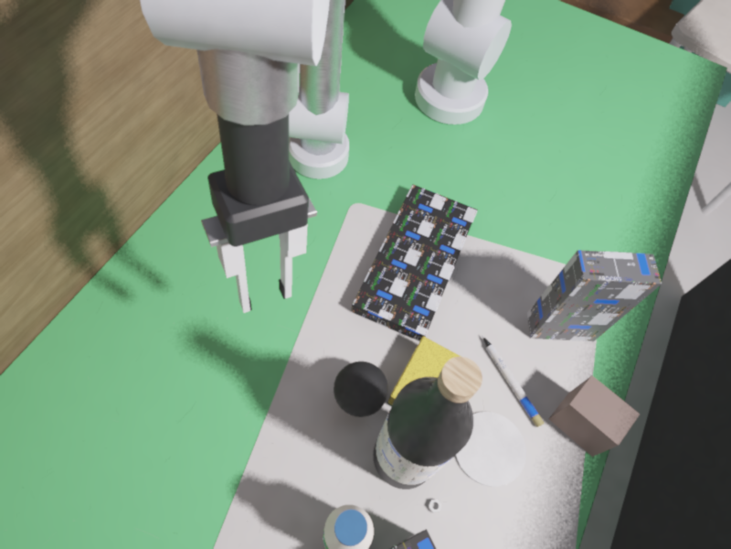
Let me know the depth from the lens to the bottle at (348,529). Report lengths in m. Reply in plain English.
Estimated at 0.495m.
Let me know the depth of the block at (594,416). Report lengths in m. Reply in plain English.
Estimated at 0.637m.
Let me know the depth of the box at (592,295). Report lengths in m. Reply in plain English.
Estimated at 0.636m.
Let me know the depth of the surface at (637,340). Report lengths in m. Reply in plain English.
Estimated at 0.766m.
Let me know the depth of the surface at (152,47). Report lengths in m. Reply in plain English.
Estimated at 0.648m.
